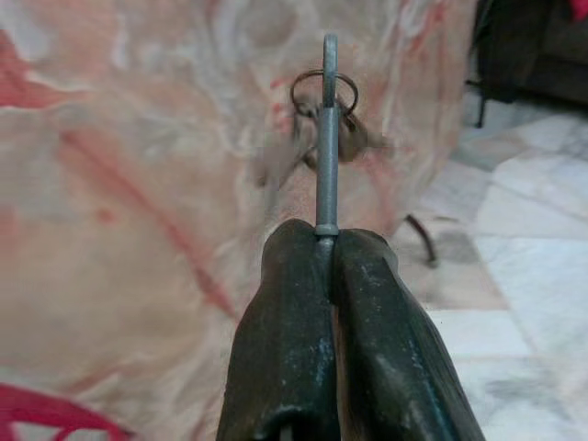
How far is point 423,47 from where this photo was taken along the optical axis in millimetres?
589

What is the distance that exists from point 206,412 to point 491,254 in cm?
83.6

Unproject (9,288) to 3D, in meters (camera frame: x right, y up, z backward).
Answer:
(-0.172, -0.040, -0.222)

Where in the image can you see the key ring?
(323,87)

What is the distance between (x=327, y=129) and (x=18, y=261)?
216mm

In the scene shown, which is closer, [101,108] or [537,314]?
[101,108]

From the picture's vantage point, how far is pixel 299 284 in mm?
71

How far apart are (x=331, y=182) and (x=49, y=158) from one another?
0.636 ft

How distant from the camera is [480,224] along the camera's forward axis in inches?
41.20

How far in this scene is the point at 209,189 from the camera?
0.326m

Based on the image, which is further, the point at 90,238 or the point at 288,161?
the point at 288,161

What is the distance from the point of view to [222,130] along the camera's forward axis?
0.315m

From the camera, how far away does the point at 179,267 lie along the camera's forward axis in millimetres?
329

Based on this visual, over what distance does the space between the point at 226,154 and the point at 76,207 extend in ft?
0.426

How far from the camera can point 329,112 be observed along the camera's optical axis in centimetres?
10.3

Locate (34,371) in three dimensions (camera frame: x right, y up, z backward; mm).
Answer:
(-178, -102, -252)

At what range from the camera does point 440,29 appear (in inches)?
24.47

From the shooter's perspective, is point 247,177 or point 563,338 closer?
point 247,177
